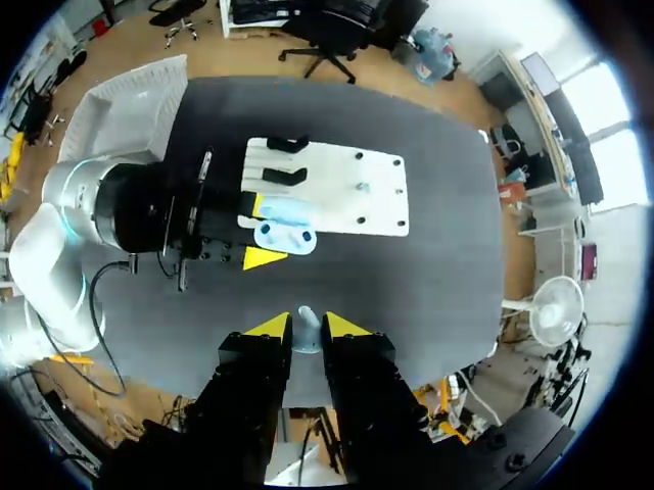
Prompt: The spot at (428, 163) and the open case at (287, 228): distance?
Response: Around 390 mm

Prompt: Along the optical axis, what's the offset from the open case at (287, 228) to the spot at (371, 113)?
Response: Around 226 mm

Prompt: What's the z-distance of the spot at (309, 152) from the camera?
Response: Around 356 mm

Prompt: Looking at this photo, what's the depth of the spot at (143, 325)?
Response: Around 281 mm

Prompt: Could you estimate how much farther the spot at (225, 61) is from the camera than the spot at (278, 340)?
Response: Around 1046 mm

Prompt: Need the farther of the spot at (428, 163) and the spot at (371, 72) from the camera.
Response: The spot at (371, 72)

Prompt: Compute the norm of the vector from the spot at (278, 340) to the spot at (371, 72).
Response: Around 1894 mm

Prompt: How far apart, point to point, are the spot at (143, 325) and the spot at (225, 61)?
Response: Around 1752 mm

